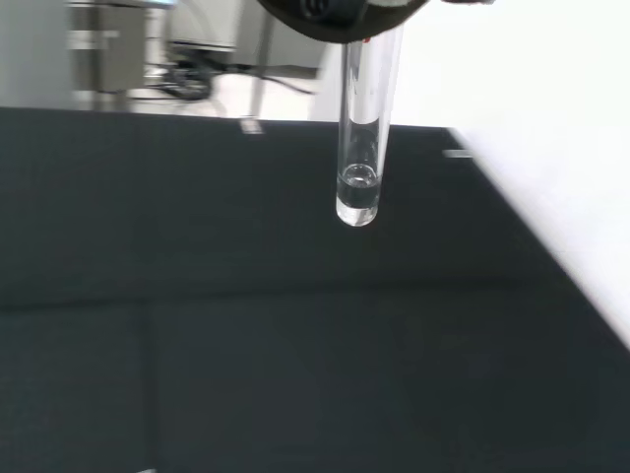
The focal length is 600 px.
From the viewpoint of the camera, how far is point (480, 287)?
27.08 inches

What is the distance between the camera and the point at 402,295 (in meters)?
0.647

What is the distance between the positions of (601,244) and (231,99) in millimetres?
2071

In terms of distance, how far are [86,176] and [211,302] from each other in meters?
0.231

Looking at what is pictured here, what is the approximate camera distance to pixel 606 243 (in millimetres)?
739

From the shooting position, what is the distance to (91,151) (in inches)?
28.50

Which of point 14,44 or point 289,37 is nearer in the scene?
point 14,44

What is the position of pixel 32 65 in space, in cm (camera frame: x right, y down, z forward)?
(-79.0, -47.8, 168.6)

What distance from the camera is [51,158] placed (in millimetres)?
697

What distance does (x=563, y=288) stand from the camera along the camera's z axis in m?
0.723

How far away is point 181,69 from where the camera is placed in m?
2.522

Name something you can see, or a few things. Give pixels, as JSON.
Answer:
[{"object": "clear glass test tube", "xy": [363, 129]}]

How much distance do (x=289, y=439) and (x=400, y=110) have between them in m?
0.877

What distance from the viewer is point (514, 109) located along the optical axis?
90.1 cm

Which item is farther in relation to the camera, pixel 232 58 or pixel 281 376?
pixel 232 58

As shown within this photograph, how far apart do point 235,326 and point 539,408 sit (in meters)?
0.294

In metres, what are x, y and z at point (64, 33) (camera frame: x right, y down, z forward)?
(-0.690, -0.557, 1.654)
